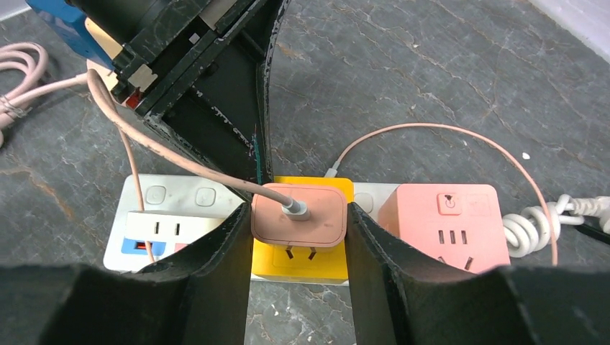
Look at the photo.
### How far does the spot at pixel (537, 65) lie from the point of view of this shot, in cm? Format: JSON
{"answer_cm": 32}

### Along the viewing direction, how far away is the spot at pixel (214, 183), in cm? Format: JSON
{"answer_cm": 25}

### Find the depth of the spot at pixel (289, 320). (Unit: cm) Format: JSON
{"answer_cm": 24}

### Which is further off, the spot at pixel (136, 246) or the spot at pixel (94, 223)? Format: JSON
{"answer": "spot at pixel (94, 223)"}

### When you look at this photo, can you tell me which of the two, the spot at pixel (241, 108) or the spot at pixel (532, 94), is positioned farther away from the camera that took it? Format: JSON
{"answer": "spot at pixel (532, 94)"}

### Distance of the spot at pixel (289, 320) relative to the spot at pixel (241, 108), in cm? Format: JSON
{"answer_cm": 17}

### distance the spot at pixel (532, 94) and the spot at pixel (214, 183)
(Unit: cm) Format: JSON
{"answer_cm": 32}

